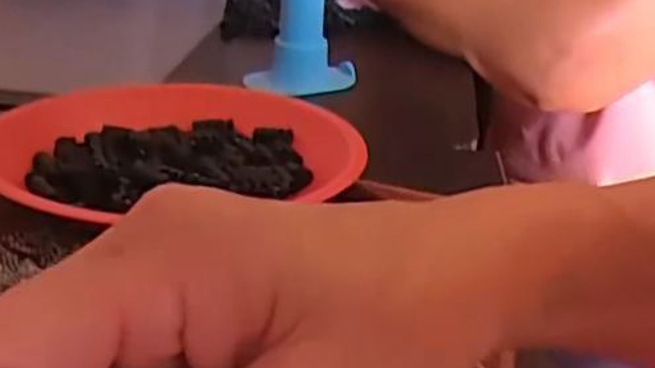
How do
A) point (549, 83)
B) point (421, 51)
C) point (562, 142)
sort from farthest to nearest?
point (562, 142) > point (421, 51) > point (549, 83)

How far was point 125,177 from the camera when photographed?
0.393m

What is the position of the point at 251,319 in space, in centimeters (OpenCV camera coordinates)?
(-1.5, 2.6, 15.9)

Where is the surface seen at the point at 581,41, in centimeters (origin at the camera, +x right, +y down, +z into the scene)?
(19.1, -10.7, 62.8)

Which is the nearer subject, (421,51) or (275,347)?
(275,347)

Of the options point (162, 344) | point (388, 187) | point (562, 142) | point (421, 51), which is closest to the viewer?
point (162, 344)

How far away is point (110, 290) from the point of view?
0.498 feet

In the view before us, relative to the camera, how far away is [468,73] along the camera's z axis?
2.372 feet

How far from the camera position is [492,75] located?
0.676m

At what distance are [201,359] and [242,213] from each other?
0.097ft

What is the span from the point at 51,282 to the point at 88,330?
1.2 cm

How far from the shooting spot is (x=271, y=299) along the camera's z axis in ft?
0.521

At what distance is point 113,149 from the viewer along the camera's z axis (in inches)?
16.67

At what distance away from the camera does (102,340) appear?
15.2cm

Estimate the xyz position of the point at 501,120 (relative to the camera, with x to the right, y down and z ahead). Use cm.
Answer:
(19.1, -7.0, 91.2)

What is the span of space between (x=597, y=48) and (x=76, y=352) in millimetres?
552

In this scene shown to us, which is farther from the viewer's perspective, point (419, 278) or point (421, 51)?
point (421, 51)

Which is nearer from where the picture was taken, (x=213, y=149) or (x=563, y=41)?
(x=213, y=149)

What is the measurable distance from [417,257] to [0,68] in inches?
33.25

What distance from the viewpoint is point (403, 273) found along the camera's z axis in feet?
0.566

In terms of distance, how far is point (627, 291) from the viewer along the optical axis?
8.76 inches

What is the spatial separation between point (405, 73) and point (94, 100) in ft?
1.021

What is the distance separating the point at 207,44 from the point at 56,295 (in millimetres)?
624
